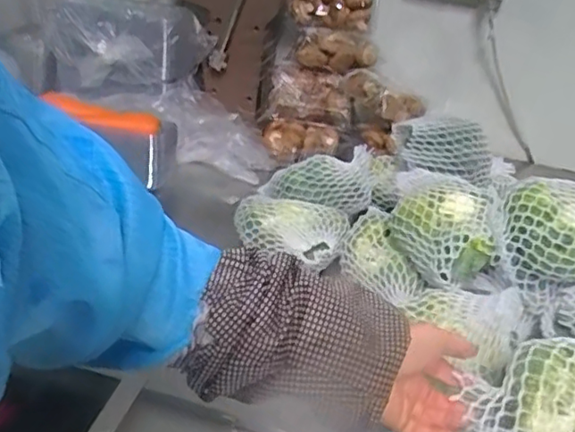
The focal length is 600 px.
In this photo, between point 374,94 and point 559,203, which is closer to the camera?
point 559,203

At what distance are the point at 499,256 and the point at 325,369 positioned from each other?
31.8 centimetres

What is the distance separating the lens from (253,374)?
16.43 inches

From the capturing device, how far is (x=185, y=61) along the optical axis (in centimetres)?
98.0

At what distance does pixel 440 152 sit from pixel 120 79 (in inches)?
21.53

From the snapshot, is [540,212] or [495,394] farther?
[540,212]

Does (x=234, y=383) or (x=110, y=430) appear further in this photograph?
(x=110, y=430)

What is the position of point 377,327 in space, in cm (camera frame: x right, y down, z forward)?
(6.5, 8.0, 43.4)

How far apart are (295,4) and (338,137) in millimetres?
232

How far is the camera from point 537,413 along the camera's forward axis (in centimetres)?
49.4

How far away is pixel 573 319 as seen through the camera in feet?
2.024

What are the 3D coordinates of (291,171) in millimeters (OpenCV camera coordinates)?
(6, -62, 838)

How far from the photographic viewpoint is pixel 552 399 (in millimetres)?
487

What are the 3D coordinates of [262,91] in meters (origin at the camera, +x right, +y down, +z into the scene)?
(-0.044, -0.215, 1.026)

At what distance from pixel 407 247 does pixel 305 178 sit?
19.7 cm

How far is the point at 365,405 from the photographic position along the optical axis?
41.4 centimetres

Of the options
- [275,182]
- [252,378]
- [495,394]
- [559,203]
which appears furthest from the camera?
[275,182]

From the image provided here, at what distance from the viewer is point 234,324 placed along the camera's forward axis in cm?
41.0

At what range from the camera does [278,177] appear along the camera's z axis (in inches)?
34.70

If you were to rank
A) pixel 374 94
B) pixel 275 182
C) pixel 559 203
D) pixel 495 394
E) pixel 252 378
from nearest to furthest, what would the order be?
1. pixel 252 378
2. pixel 495 394
3. pixel 559 203
4. pixel 275 182
5. pixel 374 94

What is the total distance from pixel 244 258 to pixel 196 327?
0.061 metres

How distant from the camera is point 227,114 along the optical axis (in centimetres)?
105.2

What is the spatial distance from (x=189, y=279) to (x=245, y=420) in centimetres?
26.2
